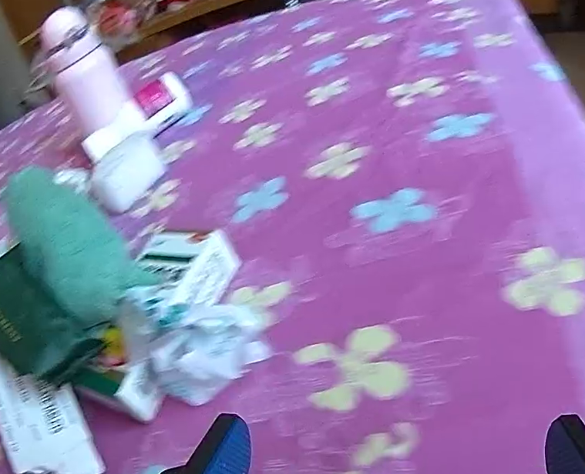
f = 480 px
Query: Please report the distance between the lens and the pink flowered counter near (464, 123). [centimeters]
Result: 30.0
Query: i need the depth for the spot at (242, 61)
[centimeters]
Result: 55.9
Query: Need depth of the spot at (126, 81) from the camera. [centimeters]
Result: 71.5
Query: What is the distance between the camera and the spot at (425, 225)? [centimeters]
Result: 24.0
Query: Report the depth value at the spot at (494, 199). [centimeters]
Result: 23.7
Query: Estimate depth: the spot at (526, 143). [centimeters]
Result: 26.4
